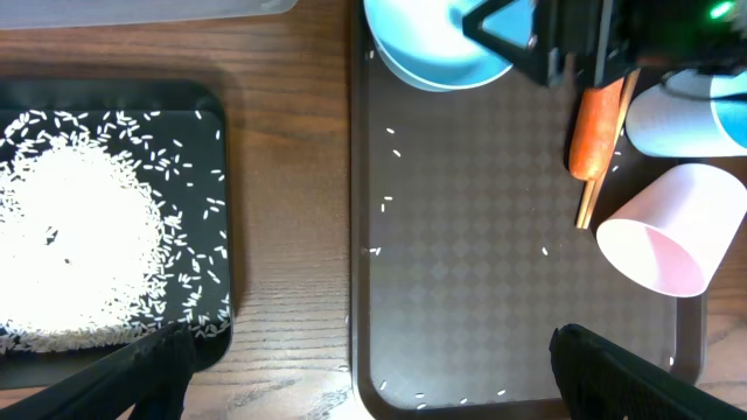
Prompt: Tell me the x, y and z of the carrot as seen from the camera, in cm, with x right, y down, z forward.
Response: (16.5, -5.0, 28.9)

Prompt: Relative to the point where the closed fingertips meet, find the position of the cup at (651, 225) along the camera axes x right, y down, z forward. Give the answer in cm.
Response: (18.9, -2.3, 16.1)

